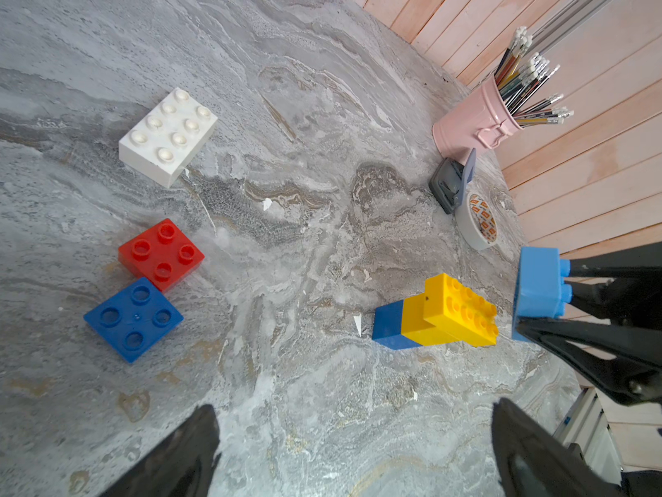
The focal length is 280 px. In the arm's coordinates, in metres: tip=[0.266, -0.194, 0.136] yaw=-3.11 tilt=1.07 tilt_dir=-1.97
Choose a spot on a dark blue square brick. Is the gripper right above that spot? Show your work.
Dark blue square brick: at (137, 316)
Spot straight below the gripper: (242, 407)
Gap right in the picture ≈ -0.069 m
Gap up in the picture ≈ 0.042 m
Picture right, in the arm's axes = (cos(yaw), sin(yaw)) = (cos(-3.11), sin(-3.11)) = (-1.000, -0.032)
Picture up, in the arm's axes = (-sin(yaw), cos(yaw)) = (0.032, -1.000)
Move = gap right × picture right + gap up × picture up = -0.069 × (-1.000, -0.032) + 0.042 × (0.032, -1.000) = (0.070, -0.040) m
New position = tip + move = (0.266, -0.194) + (0.070, -0.040) = (0.336, -0.234) m
Length of the move = √(0.070² + (-0.040)²) = 0.081 m
Lined up (within 0.02 m)? 0.081 ≥ 0.02, so no
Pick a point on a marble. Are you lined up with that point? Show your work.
Marble: at (344, 416)
Spot straight below the gripper: (242, 407)
Gap right in the picture ≈ 0.083 m
Gap up in the picture ≈ -0.007 m
Picture right, in the arm's axes = (cos(yaw), sin(yaw)) = (cos(-3.11), sin(-3.11)) = (-1.000, -0.032)
Picture up, in the arm's axes = (-sin(yaw), cos(yaw)) = (0.032, -1.000)
Move = gap right × picture right + gap up × picture up = 0.083 × (-1.000, -0.032) + (-0.007) × (0.032, -1.000) = (-0.083, 0.004) m
New position = tip + move = (0.266, -0.194) + (-0.083, 0.004) = (0.183, -0.190) m
Length of the move = √((-0.083)² + 0.004²) = 0.083 m
Lined up (within 0.02 m)? 0.083 ≥ 0.02, so no
